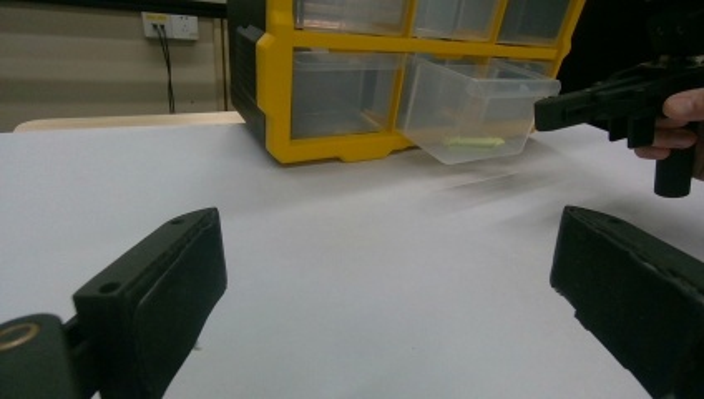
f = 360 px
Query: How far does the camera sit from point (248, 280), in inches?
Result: 8.3in
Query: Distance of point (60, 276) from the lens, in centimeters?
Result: 19.5cm
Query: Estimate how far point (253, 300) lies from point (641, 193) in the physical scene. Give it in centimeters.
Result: 43.4cm
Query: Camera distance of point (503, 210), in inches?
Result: 12.7in
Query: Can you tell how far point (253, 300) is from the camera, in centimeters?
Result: 19.9cm
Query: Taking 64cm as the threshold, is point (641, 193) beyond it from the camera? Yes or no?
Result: No
